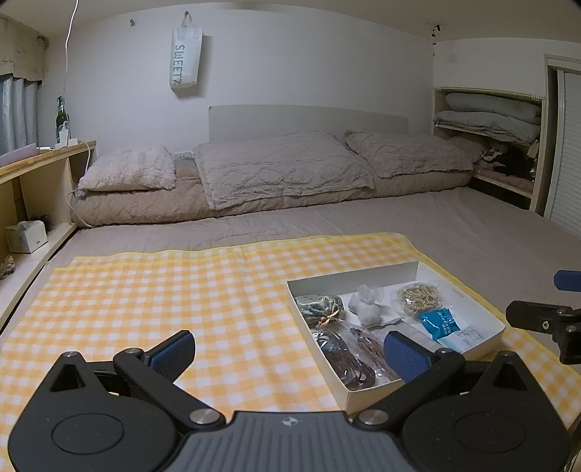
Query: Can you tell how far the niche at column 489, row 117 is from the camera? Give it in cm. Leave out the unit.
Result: 118.2
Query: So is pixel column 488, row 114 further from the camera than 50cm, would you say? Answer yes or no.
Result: yes
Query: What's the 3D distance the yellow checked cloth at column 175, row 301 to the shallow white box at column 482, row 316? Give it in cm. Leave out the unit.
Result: 58.7
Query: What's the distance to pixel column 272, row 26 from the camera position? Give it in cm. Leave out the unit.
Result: 113.2
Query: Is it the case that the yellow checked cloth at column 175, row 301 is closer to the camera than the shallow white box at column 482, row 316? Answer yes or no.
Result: no
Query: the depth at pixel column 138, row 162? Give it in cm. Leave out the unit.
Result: 92.5
